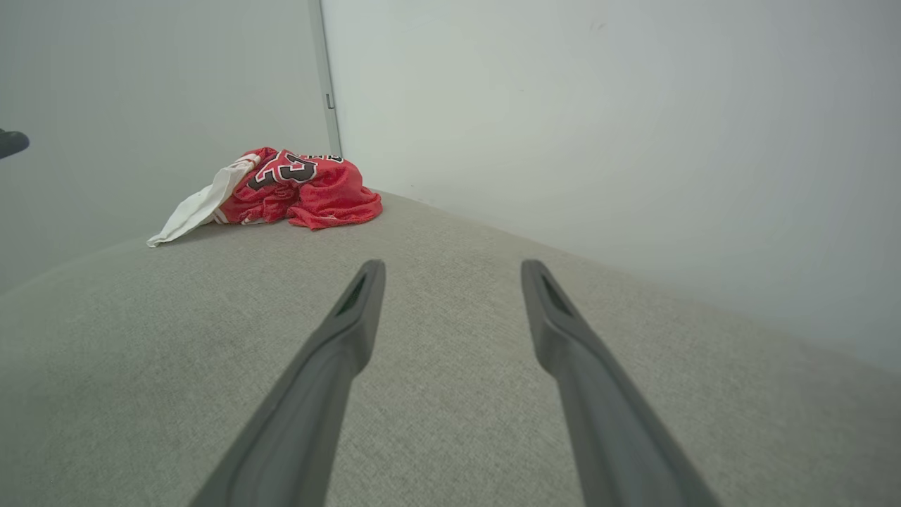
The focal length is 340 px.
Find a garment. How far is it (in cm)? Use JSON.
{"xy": [276, 185], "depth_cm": 43.5}
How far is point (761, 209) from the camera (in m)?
0.42
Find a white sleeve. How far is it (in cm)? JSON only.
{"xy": [192, 215], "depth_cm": 40.8}
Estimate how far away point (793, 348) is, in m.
0.27
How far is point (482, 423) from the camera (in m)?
0.20
